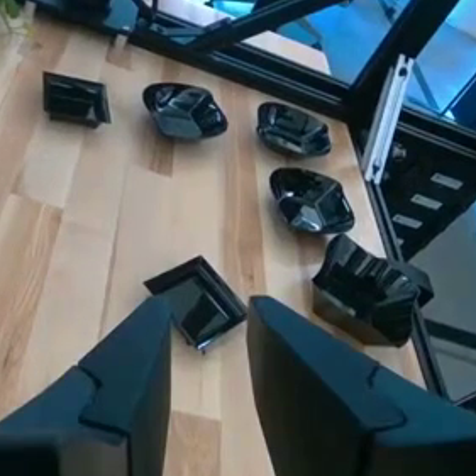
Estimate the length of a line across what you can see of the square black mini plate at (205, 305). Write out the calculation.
Actual span ≈ 6.1 cm
Edges: (174, 267), (222, 332)
Apparent span = √((222 - 174)² + (332 - 267)²) = 81 px
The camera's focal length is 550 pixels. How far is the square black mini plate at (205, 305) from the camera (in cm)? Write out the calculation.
Depth = focal length × actual span / apparent span = 550 × 6.1 / 81 = 41.4 cm
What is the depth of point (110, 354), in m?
0.079
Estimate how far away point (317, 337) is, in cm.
8.5
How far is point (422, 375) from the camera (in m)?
0.456
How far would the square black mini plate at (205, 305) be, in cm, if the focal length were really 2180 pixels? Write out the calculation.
Depth = focal length × actual span / apparent span = 2180 × 6.1 / 81 = 164.2 cm
